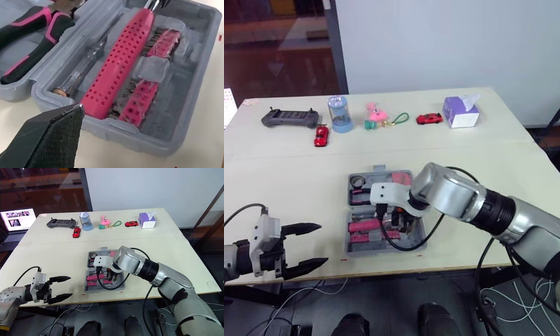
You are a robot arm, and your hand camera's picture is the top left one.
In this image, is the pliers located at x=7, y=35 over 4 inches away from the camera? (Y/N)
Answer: Y
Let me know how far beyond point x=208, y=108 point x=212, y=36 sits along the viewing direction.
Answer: around 1.5 inches
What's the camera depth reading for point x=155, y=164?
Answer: around 7.5 inches
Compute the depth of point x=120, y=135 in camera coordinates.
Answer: around 7.3 inches
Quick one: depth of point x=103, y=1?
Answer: around 11.9 inches
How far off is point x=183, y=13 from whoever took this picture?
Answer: around 12.2 inches
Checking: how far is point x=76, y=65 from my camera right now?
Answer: around 9.6 inches
